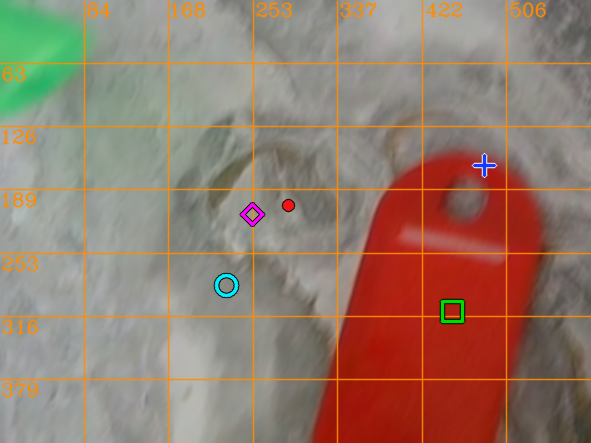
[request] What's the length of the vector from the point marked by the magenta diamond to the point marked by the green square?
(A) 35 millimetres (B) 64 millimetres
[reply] (A)
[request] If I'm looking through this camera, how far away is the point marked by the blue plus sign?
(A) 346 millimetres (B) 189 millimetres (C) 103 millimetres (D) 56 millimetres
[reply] (C)
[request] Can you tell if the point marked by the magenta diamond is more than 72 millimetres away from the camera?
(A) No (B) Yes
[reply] (B)
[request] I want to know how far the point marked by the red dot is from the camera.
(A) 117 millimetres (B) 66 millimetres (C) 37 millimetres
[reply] (A)
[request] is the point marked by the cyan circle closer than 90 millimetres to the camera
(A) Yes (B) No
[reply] (B)
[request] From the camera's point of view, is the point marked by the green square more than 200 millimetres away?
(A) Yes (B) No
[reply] (B)
